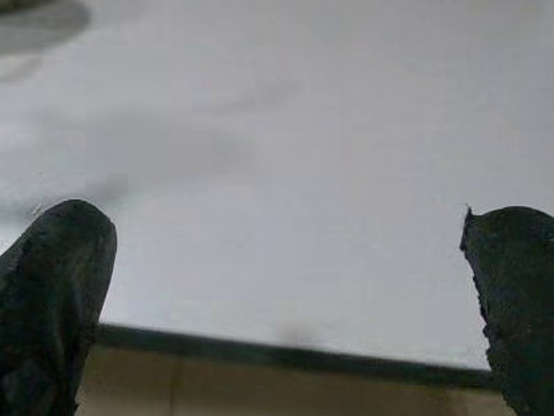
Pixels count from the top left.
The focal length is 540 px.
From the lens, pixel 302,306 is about 9.6 inches away.
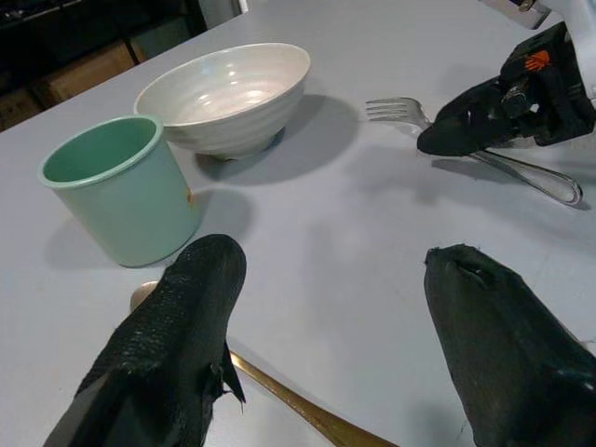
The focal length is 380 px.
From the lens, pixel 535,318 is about 2.5 inches away.
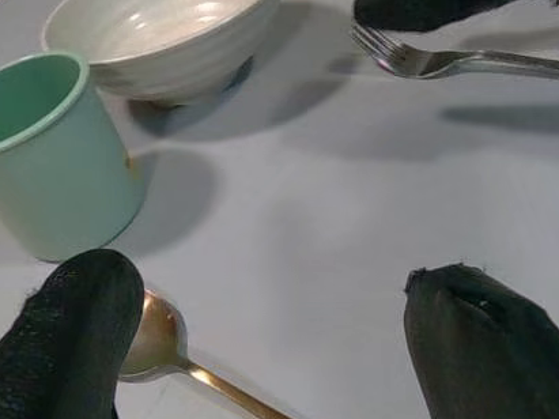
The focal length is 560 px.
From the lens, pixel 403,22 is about 9.4 inches away.
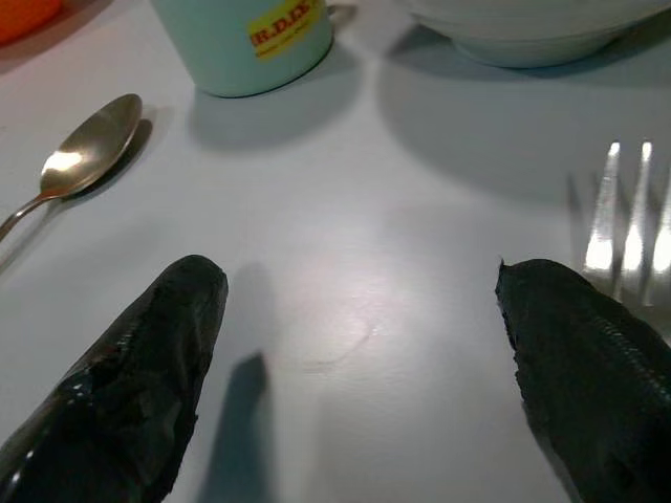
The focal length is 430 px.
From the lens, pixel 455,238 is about 4.8 inches away.
